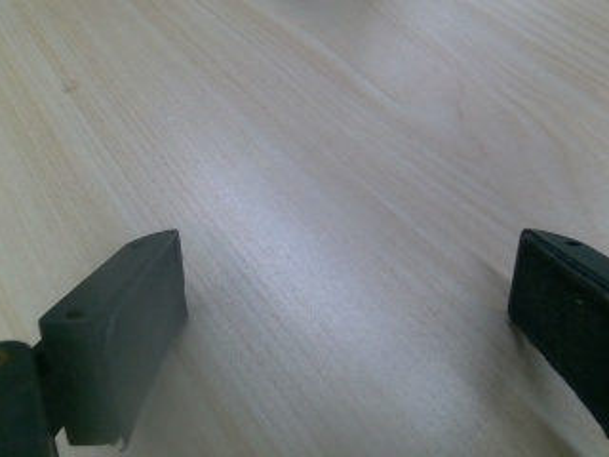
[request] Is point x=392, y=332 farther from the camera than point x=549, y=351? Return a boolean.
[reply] True
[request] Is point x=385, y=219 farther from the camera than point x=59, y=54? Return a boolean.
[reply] False
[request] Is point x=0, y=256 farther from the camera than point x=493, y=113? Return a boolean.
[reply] False
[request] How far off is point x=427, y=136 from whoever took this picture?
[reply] 0.130 metres.
